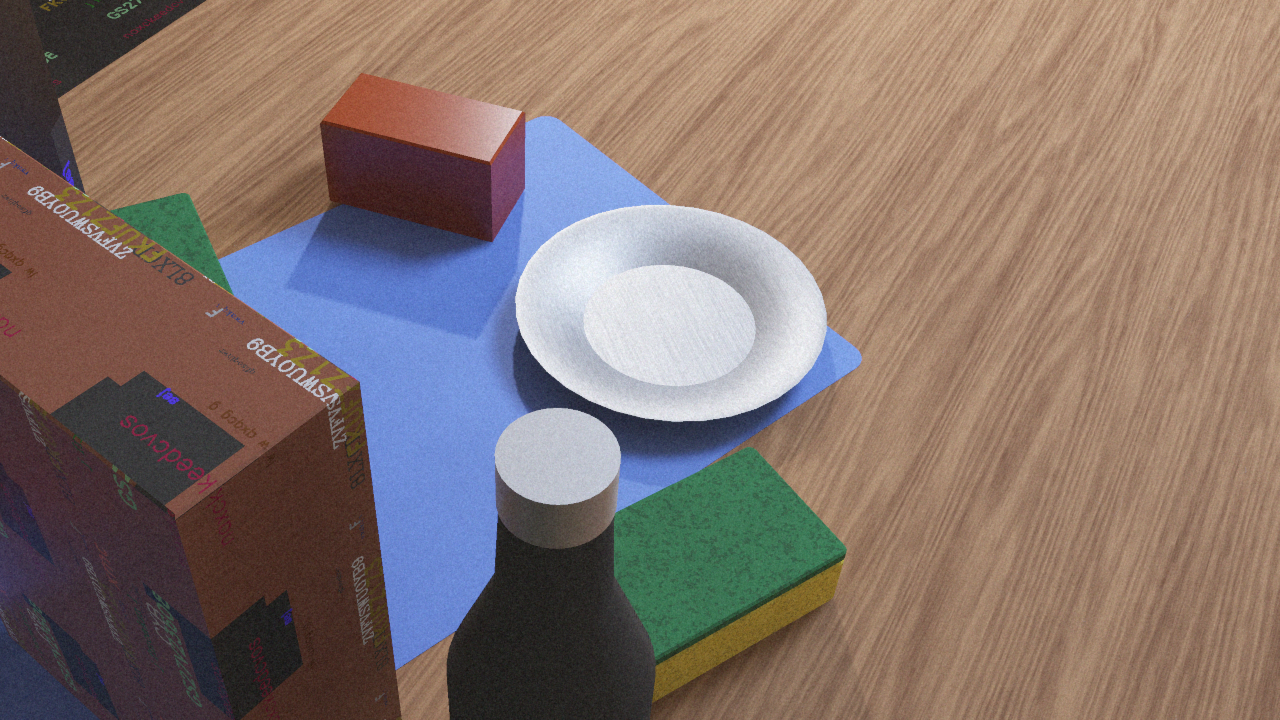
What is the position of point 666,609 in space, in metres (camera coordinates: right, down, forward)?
(0.010, 0.097, 0.528)

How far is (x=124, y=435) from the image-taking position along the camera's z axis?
0.34 m

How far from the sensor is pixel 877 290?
0.72 metres

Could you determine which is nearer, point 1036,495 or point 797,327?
point 1036,495

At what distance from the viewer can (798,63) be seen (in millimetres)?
860

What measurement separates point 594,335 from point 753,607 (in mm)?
189

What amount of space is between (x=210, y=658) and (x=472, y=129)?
0.39 m

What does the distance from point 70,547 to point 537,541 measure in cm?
16.3

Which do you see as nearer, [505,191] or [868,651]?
[868,651]

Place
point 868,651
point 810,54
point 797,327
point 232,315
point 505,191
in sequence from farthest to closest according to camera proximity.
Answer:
1. point 810,54
2. point 505,191
3. point 797,327
4. point 868,651
5. point 232,315

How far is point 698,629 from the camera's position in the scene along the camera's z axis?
0.52 m

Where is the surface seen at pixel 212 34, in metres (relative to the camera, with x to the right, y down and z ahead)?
(-0.265, -0.202, 0.842)

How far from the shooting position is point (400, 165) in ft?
2.31

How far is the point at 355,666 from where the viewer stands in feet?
1.43

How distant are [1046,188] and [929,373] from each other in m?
0.18

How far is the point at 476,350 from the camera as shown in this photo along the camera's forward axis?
666mm

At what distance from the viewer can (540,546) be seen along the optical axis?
32.5 cm
